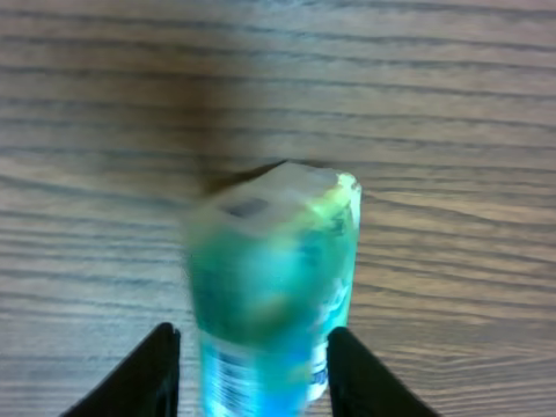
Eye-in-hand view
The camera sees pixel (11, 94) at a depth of 102 mm.
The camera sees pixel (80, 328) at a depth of 131 mm.
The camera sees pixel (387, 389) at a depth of 64 mm.
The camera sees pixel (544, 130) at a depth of 138 mm.
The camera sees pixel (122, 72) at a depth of 105 mm.
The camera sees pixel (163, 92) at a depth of 109 mm.
